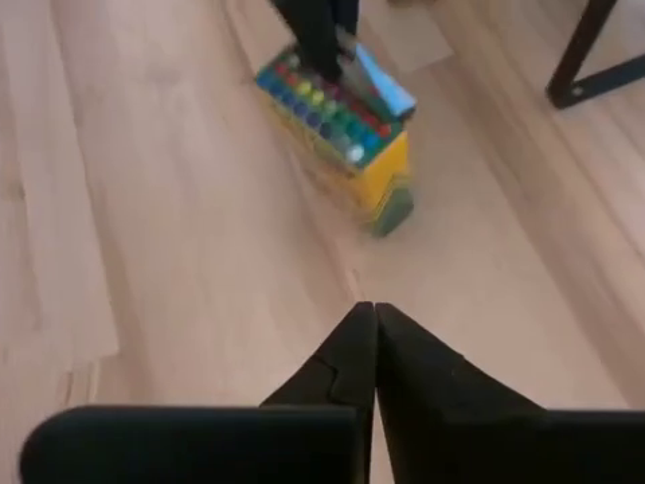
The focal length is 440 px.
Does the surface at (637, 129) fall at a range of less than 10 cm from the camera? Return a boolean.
False

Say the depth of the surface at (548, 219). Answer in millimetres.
251 mm

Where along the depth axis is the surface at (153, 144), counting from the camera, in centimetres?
31.2 cm

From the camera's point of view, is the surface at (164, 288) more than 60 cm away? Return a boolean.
False

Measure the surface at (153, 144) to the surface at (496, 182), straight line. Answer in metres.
0.234 m

